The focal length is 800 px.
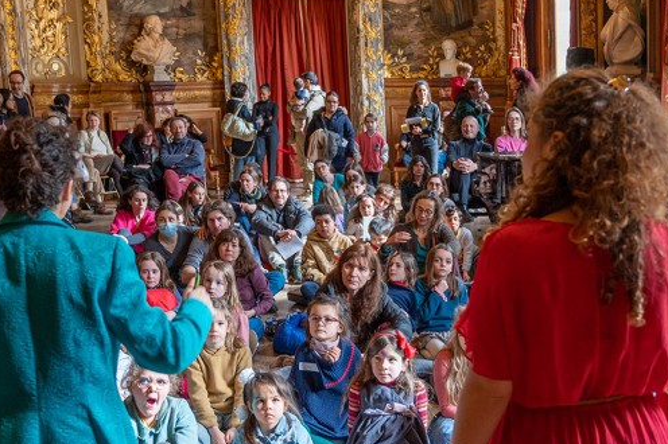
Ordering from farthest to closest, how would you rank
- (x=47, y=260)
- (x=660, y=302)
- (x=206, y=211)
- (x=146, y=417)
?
(x=206, y=211), (x=146, y=417), (x=47, y=260), (x=660, y=302)

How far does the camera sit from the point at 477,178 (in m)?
9.05

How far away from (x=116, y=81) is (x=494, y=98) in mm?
6197

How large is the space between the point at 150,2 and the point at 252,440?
34.3 ft

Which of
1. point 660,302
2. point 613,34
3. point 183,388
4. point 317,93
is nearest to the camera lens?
point 660,302

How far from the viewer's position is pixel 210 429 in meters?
3.85

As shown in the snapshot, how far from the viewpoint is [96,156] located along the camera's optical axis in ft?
33.8

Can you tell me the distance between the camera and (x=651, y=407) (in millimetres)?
1585

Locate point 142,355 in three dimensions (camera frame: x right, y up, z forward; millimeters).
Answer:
(-421, -292, 1821)

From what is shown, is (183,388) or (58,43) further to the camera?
(58,43)

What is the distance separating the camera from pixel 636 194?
137cm

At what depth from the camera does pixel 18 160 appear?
1.76 meters

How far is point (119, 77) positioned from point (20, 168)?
11520 mm

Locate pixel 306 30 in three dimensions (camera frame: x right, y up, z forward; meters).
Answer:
(-0.46, 3.26, 13.40)

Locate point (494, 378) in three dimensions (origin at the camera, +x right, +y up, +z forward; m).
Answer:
(0.30, -0.28, 1.47)

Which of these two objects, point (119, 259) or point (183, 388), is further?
point (183, 388)

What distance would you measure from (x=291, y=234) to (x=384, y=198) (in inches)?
62.0

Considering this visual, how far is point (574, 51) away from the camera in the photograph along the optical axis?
850 centimetres

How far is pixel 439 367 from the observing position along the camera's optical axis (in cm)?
363

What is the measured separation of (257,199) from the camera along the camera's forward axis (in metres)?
7.29

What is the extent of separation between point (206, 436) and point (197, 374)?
1.19 ft

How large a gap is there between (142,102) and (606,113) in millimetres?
12105

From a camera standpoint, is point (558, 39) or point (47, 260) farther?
point (558, 39)
